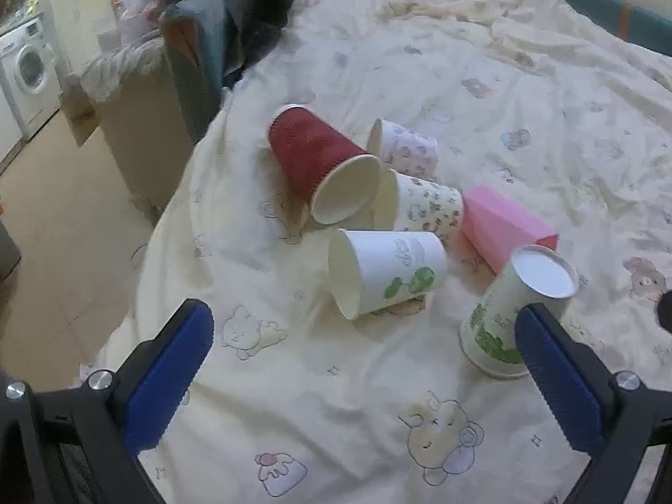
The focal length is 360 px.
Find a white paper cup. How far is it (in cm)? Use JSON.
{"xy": [378, 270], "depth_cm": 25.1}
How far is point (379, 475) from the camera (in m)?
0.17
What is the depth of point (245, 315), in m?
0.26
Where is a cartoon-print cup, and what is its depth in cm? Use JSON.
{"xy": [404, 149], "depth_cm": 38.3}
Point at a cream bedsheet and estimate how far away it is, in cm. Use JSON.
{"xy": [294, 451], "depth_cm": 16.9}
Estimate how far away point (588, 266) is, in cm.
32.0
